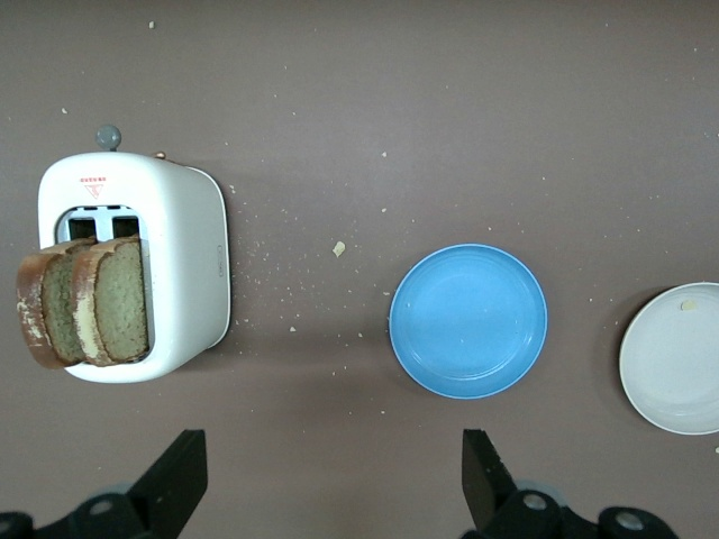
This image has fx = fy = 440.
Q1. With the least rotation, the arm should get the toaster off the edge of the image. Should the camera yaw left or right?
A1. Right.

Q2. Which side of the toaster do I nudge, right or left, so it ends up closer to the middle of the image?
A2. Left.

